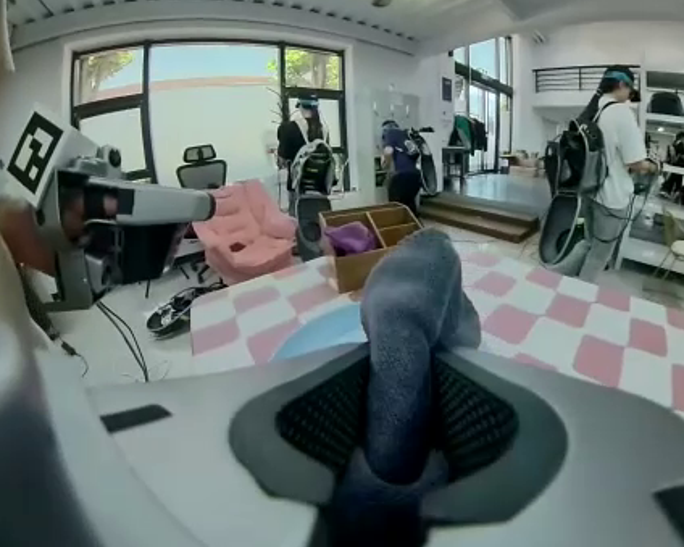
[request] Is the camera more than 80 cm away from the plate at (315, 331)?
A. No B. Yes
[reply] A.
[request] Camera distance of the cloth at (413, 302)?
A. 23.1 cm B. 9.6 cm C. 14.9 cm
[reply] B.
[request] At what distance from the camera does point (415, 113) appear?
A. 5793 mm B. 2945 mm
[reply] B.
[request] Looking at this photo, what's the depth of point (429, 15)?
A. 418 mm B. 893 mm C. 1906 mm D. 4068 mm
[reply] C.
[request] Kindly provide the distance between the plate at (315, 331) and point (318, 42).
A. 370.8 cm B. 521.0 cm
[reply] A.
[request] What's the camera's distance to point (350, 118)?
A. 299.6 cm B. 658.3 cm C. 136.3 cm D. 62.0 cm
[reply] A.
